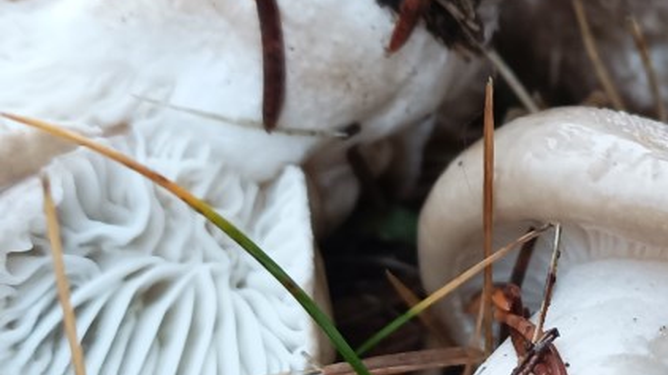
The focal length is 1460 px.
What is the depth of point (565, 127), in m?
0.16
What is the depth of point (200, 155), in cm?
17.2
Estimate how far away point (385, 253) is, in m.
0.21
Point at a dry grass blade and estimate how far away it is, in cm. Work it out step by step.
Position in the image: (486, 211)
Endpoints: (486, 353), (489, 78)
Apparent size = √((489 - 486)² + (353 - 78)²) = 275 px
Real size ≈ 3.1 cm
Depth = focal length × real size / apparent size = 1460 × 3.1 / 275 = 16.5 cm
